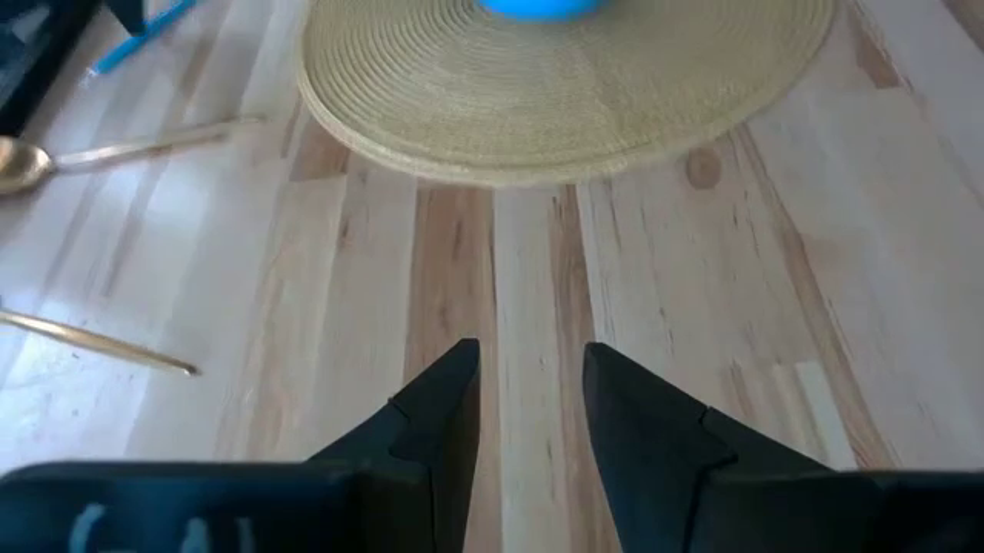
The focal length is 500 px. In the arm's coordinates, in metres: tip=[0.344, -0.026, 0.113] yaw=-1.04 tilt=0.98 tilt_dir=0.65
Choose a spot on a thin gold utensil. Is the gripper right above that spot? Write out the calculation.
Thin gold utensil: pixel (28, 163)
Spot straight below the gripper: (568, 486)
Error right in the image ~ -0.355 m
Error up in the image ~ 0.219 m
Image right, in the arm's axes = (cos(yaw), sin(yaw)) = (cos(-1.04), sin(-1.04)) = (0.506, -0.862)
Image up, in the arm's axes = (-sin(yaw), cos(yaw)) = (0.862, 0.506)
Move = error right * image right + error up * image up = -0.355 * (0.506, -0.862) + 0.219 * (0.862, 0.506) = (0.009, 0.417) m
Goal = tip + move = (0.344, -0.026) + (0.009, 0.417) = (0.353, 0.391) m
Distance to move = sqrt(0.009**2 + 0.417**2) = 0.417 m
Lined up (within 0.02 m)? 0.417 >= 0.02, so no
